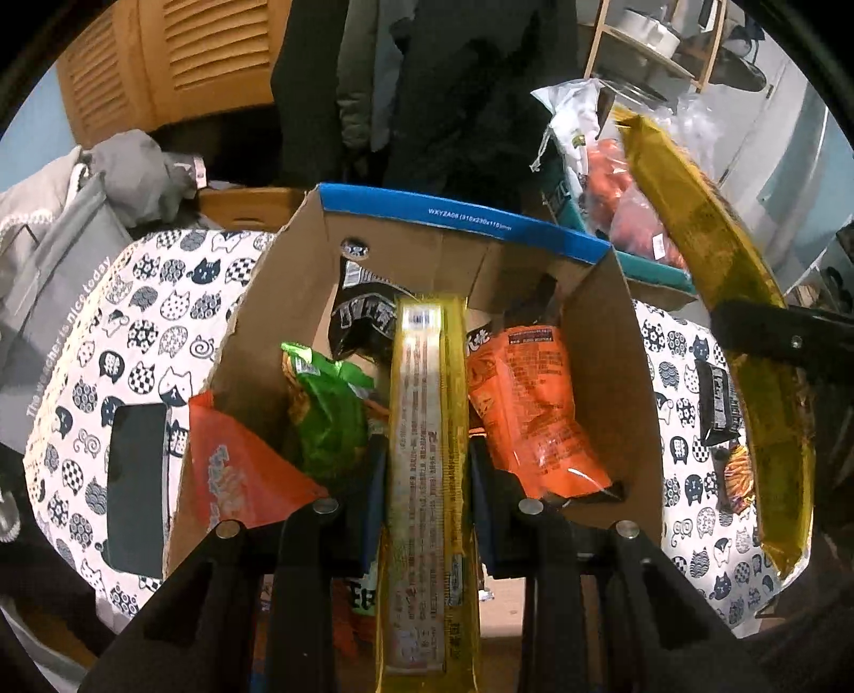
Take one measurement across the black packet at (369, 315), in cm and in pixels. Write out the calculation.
Actual span ≈ 6.1 cm
Endpoints: (362, 356), (376, 275)
Span in pixels = √((376 - 362)² + (356 - 275)²) = 82 px
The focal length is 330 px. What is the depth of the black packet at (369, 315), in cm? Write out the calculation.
Depth = focal length × actual span / span in pixels = 330 × 6.1 / 82 = 24.5 cm
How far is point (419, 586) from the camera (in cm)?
8.3
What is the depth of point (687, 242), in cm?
9.2
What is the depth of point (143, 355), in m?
0.242
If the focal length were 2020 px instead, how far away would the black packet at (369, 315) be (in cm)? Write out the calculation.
Depth = focal length × actual span / span in pixels = 2020 × 6.1 / 82 = 150.3 cm
